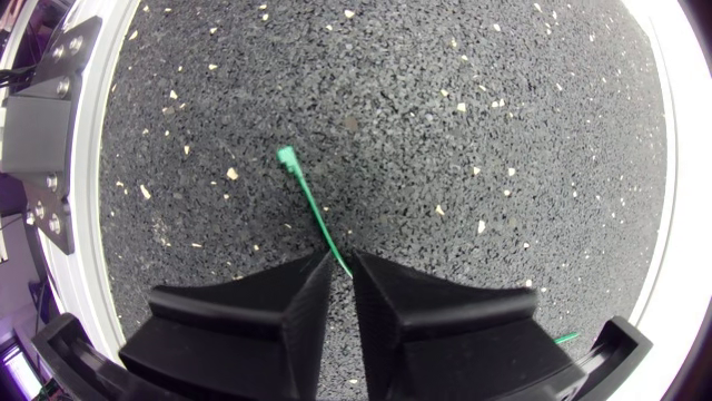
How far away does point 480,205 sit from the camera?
0.112 m

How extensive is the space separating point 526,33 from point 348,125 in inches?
4.97

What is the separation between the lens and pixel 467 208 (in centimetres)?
11.2

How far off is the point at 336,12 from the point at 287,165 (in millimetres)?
78

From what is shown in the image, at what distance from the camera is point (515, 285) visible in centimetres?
11.7

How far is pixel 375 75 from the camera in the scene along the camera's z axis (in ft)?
0.345

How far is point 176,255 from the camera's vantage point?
11.4 centimetres

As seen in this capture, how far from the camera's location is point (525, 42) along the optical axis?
10.2 centimetres

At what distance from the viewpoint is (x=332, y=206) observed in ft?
0.366

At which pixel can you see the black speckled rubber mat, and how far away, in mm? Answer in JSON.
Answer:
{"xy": [467, 100], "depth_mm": 107}

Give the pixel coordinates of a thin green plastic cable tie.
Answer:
(309,201)

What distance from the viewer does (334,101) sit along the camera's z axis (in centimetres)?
10.7

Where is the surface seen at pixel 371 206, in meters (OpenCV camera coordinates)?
(0.011, 0.008, 0.112)

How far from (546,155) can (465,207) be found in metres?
0.063

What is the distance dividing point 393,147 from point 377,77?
0.107 ft

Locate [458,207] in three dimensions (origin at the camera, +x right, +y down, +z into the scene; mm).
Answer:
(54, 9, 112)
